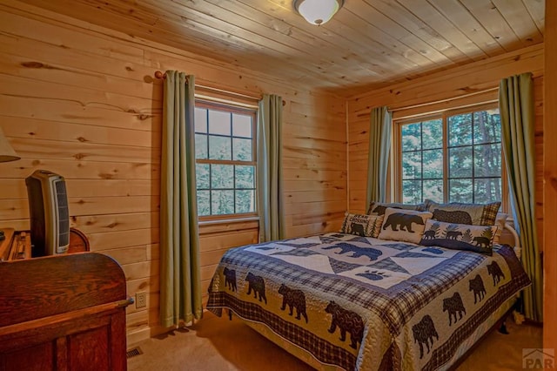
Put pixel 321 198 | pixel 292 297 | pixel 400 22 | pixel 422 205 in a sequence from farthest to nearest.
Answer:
pixel 321 198, pixel 422 205, pixel 400 22, pixel 292 297

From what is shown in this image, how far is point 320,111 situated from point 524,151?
2.03m

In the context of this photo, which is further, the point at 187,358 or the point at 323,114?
the point at 323,114

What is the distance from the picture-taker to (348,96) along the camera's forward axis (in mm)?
3920

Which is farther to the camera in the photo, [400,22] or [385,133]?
[385,133]

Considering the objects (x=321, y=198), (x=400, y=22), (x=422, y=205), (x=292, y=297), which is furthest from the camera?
(x=321, y=198)

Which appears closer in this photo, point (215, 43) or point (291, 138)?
point (215, 43)

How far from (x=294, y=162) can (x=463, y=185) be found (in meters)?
1.76

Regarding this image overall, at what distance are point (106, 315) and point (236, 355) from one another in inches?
54.4

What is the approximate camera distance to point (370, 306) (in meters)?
1.45

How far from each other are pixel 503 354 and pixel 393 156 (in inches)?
86.0

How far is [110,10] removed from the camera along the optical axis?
1970mm

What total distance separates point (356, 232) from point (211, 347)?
1.70 m

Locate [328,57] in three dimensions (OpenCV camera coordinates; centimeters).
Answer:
(45, -117, 276)

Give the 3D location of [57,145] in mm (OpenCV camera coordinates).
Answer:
(-1467, -268, 2008)

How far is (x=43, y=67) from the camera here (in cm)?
197

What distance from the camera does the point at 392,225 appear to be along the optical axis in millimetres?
2854

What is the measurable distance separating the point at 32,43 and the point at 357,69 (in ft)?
8.61

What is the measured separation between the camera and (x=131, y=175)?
7.59 ft

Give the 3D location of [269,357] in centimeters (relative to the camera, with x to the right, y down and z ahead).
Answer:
(-6, 118, 208)

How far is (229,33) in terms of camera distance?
7.52ft

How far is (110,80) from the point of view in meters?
2.22

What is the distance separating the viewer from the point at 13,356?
836 mm
